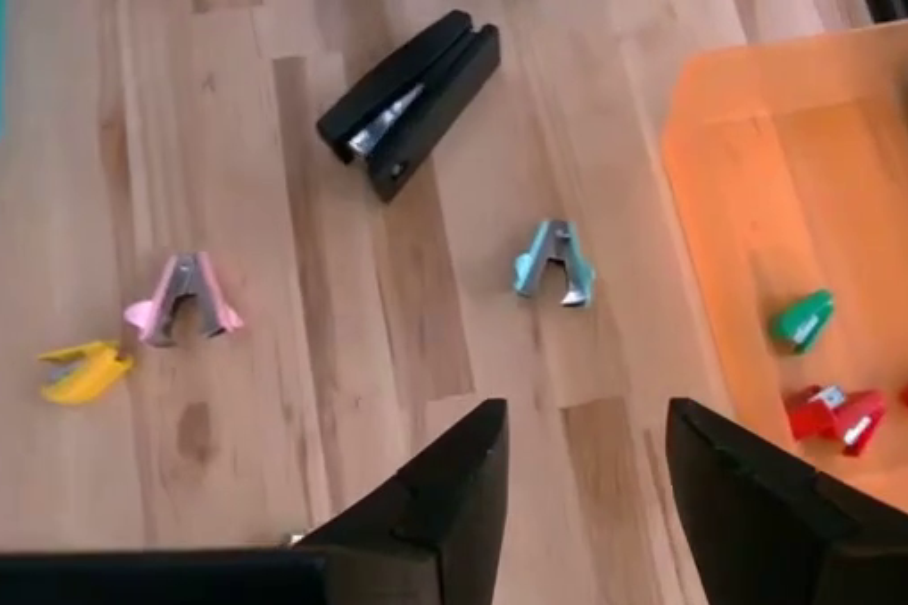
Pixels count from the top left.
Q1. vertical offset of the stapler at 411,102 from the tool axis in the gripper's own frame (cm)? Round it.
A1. 6 up

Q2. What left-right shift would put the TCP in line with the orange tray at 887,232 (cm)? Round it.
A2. 21 right

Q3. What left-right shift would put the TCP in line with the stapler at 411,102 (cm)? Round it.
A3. 9 left

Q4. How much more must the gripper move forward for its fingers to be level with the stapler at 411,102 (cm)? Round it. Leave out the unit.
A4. 26

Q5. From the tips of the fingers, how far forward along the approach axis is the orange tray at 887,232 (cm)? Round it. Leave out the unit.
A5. 27

